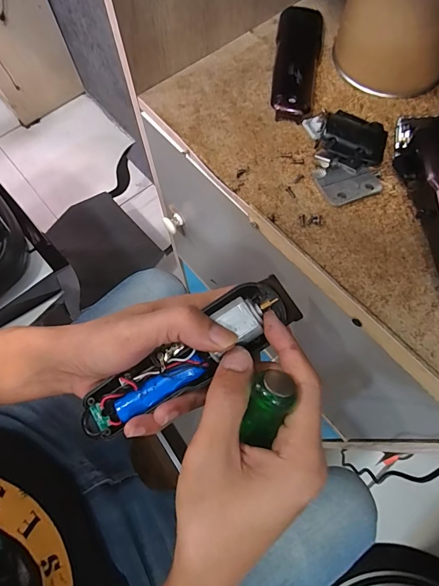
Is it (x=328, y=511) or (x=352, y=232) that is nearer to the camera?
(x=352, y=232)

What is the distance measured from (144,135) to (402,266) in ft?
0.94

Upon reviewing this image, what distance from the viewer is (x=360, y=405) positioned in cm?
37.1

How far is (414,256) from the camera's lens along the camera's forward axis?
0.27 metres

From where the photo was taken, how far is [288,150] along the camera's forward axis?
308 millimetres

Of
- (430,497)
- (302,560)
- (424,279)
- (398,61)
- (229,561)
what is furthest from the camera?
(430,497)

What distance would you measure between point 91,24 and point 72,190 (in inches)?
21.01

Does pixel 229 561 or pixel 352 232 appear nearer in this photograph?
pixel 229 561

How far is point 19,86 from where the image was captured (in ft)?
4.48

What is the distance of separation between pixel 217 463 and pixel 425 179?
0.24 metres

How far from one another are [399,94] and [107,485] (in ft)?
1.72

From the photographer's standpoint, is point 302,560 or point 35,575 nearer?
point 35,575

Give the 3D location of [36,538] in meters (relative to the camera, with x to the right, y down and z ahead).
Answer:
(-0.166, 0.222, 0.332)

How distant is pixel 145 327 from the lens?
0.730ft

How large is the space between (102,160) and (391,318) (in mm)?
1395

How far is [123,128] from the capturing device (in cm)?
148.2

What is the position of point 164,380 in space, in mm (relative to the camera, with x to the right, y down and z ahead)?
(-37, 59, 250)

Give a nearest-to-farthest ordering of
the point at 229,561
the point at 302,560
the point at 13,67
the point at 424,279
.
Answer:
the point at 229,561, the point at 424,279, the point at 302,560, the point at 13,67

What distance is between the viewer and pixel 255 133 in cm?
31.5

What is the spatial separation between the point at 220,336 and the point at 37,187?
4.718 ft

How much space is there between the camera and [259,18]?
1.165 feet

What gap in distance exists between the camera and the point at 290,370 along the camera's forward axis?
214 mm

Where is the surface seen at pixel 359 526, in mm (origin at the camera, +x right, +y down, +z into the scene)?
(199, 332, 523)
